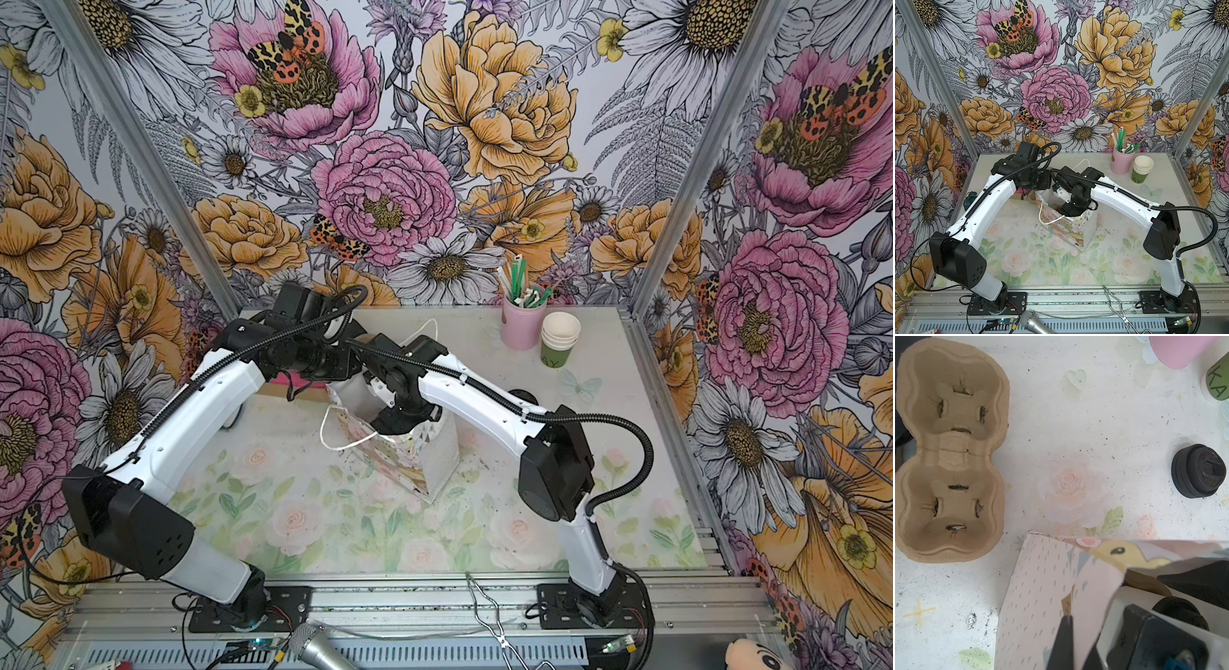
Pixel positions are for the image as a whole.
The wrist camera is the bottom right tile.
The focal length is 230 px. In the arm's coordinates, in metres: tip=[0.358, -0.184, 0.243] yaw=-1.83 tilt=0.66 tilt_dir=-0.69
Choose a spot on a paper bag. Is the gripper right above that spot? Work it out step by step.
Paper bag: at (1040, 602)
Spot straight below the gripper: (1054, 606)
Error right in the image ≈ -0.004 m
Error up in the image ≈ -0.004 m
Image right, in the arm's axes = (cos(yaw), sin(yaw)) = (cos(-1.83), sin(-1.83)) = (-0.256, -0.967)
Image up, in the arm's axes = (-sin(yaw), cos(yaw)) = (0.967, -0.256)
Move = error right × image right + error up × image up = -0.004 × (-0.256, -0.967) + (-0.004) × (0.967, -0.256) = (-0.003, 0.005) m
New position = tip + move = (0.358, -0.184) + (-0.003, 0.005) = (0.355, -0.179) m
Distance to move = √((-0.003)² + 0.005²) = 0.006 m
Lined up (within 0.02 m)? 0.006 < 0.02, so yes
